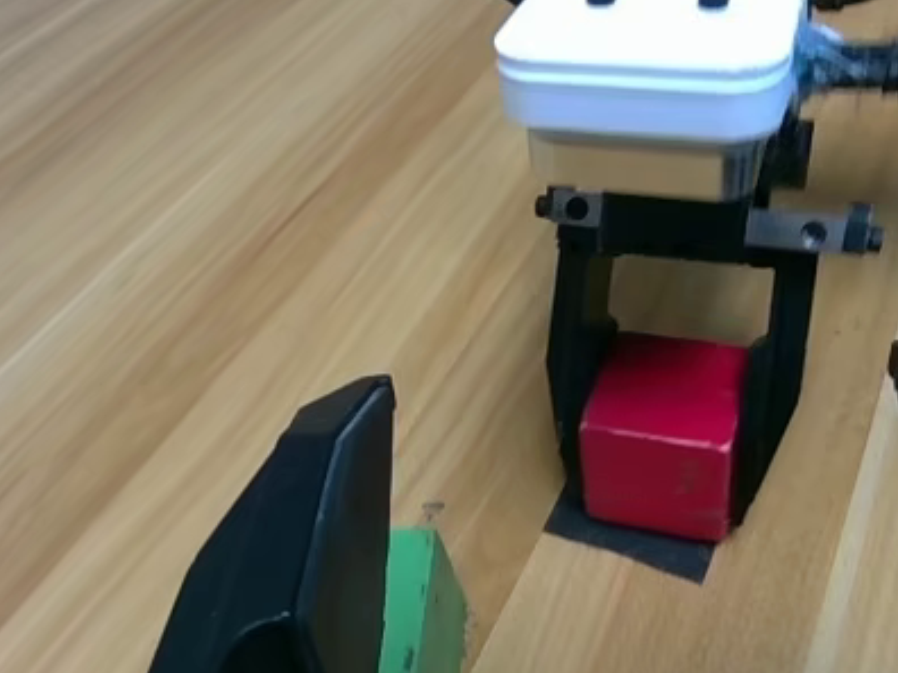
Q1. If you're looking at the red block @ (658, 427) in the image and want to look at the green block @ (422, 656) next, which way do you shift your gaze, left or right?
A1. left

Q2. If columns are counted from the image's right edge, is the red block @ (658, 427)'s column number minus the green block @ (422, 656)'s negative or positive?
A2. negative

